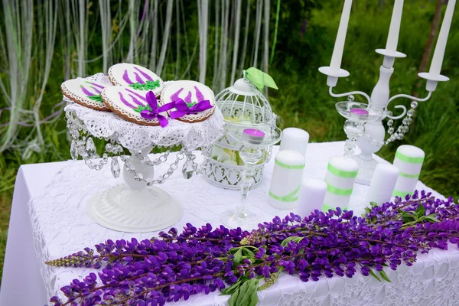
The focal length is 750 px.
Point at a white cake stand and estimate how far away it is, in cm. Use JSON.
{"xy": [138, 165], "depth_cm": 133.8}
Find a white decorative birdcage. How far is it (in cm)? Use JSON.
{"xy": [226, 148], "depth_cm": 148.4}
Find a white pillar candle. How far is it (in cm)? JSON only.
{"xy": [286, 180], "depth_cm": 145.2}
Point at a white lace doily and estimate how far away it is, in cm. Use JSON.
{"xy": [143, 131], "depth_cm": 120.5}
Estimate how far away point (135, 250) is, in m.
1.208
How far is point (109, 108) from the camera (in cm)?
123.9
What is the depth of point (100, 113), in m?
1.233
